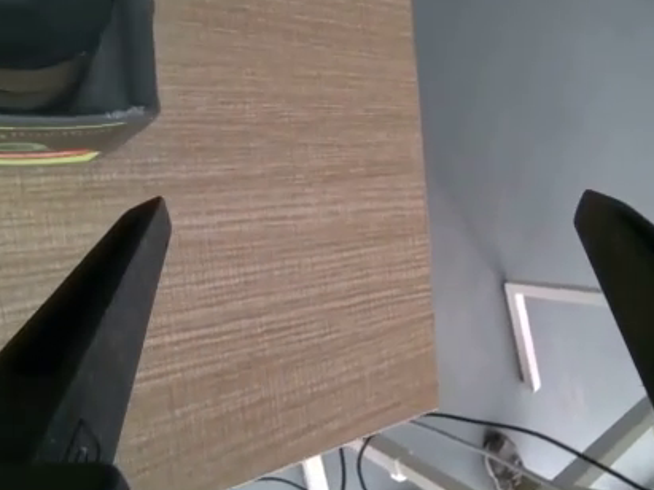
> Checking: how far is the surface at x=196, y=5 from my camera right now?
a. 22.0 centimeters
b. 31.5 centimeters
a.
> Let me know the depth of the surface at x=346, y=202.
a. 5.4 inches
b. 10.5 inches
b.
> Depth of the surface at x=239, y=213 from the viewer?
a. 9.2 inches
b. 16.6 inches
a.
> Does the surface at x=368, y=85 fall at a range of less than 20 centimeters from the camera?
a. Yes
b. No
b.
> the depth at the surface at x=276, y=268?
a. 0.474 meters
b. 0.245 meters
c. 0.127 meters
b.
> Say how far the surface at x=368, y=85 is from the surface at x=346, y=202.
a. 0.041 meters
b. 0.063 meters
b.
